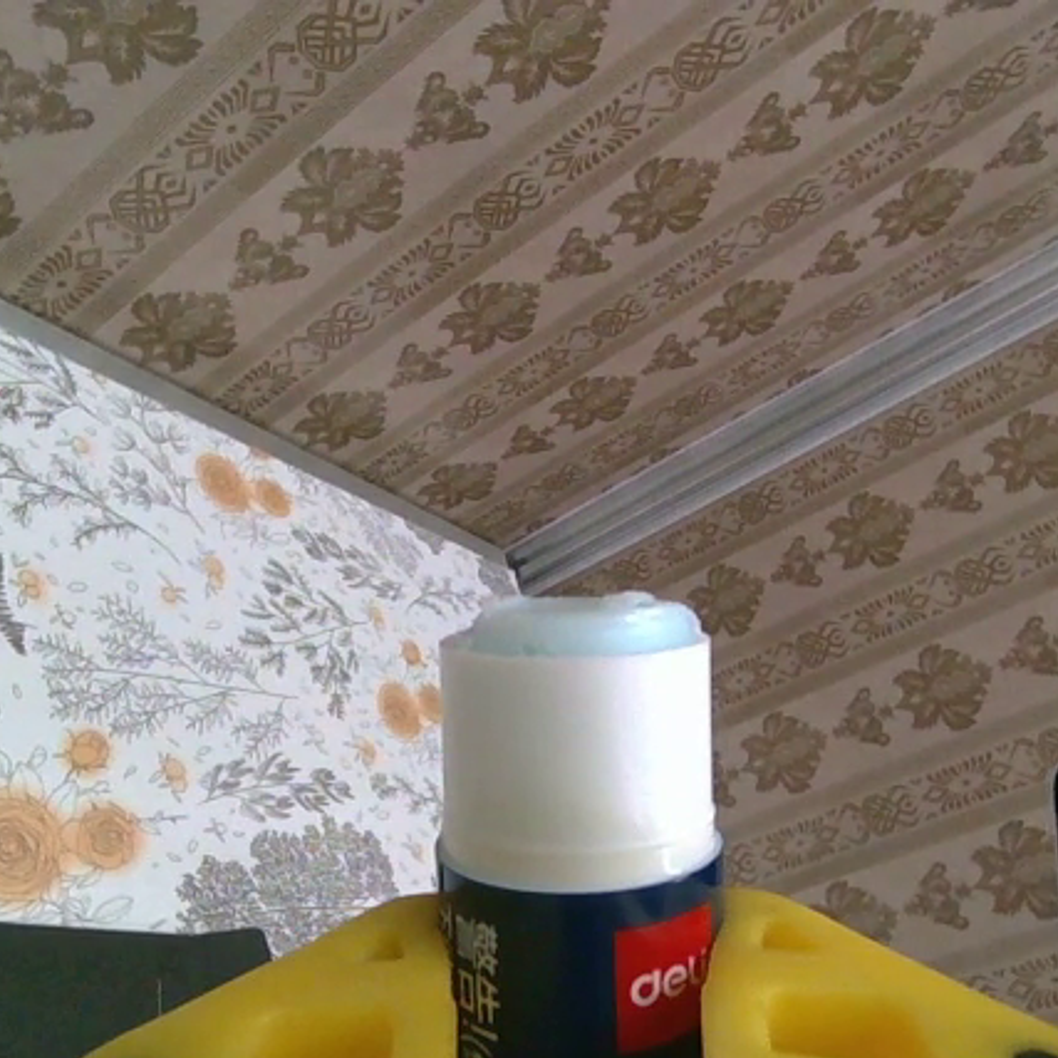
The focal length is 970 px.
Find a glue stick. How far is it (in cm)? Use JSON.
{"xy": [583, 843], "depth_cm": 7.4}
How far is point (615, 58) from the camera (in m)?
0.503
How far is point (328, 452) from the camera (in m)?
0.730
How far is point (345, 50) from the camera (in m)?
0.460
